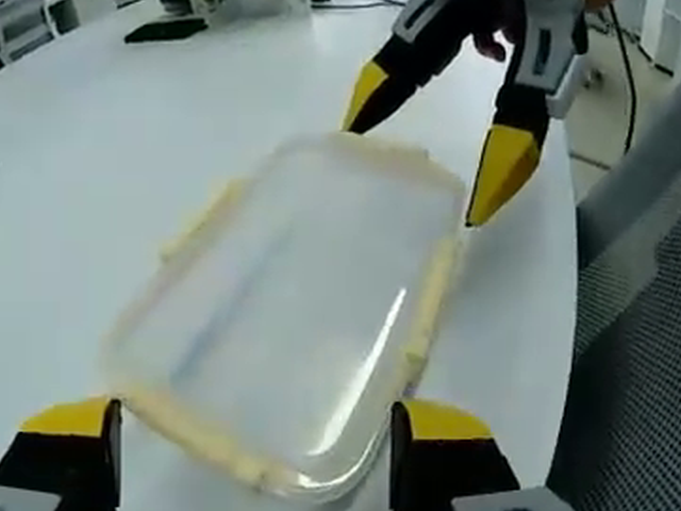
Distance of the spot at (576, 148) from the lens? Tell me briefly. The z-distance from the camera to the spot at (576, 148) is 190.4 cm.
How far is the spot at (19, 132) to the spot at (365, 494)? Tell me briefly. The distance from the spot at (19, 132) to the spot at (365, 494) is 57.2 cm.
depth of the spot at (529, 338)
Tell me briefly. The spot at (529, 338) is at a depth of 21.7 cm.
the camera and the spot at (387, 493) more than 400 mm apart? nope
